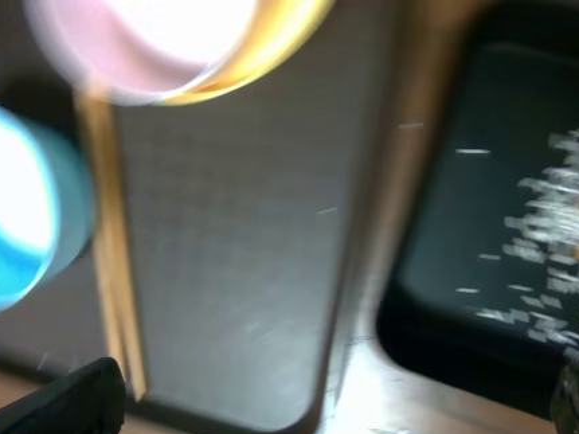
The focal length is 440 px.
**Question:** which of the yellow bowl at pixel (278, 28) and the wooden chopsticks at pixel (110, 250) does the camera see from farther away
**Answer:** wooden chopsticks

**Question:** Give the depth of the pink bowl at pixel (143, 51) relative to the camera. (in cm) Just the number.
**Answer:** 25.2

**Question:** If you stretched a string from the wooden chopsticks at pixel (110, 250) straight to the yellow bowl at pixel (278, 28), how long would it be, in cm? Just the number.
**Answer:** 18.2

